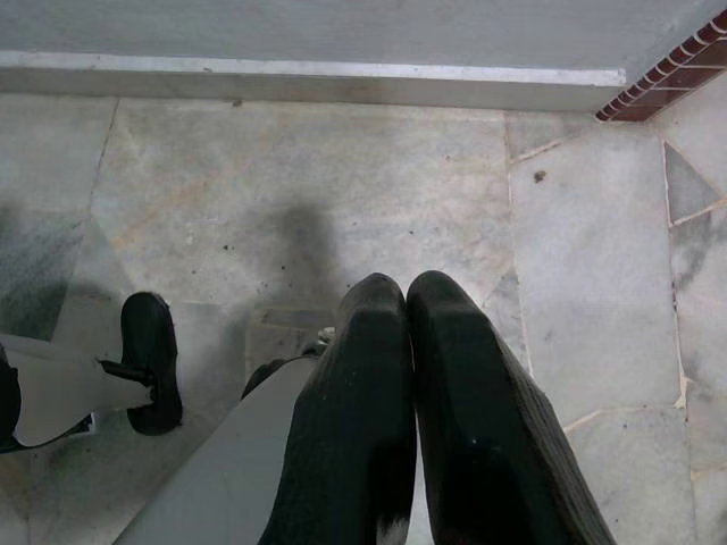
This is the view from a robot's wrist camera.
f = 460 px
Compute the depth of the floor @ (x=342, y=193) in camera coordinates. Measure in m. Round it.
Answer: 0.66
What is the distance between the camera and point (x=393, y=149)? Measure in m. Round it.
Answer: 0.66
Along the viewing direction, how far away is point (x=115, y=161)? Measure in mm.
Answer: 680
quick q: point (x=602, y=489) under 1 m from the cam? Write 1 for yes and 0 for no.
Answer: 1
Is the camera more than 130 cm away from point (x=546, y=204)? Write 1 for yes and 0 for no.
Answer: 0
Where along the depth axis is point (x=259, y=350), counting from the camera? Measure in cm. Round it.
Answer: 66
